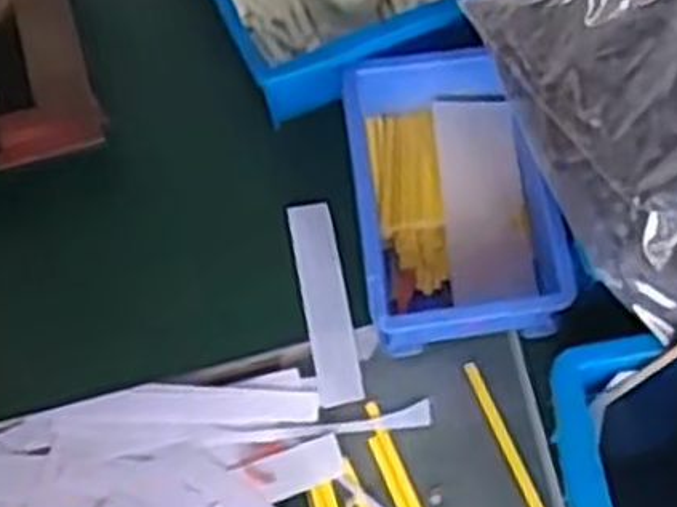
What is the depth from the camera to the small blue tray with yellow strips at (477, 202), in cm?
57.8
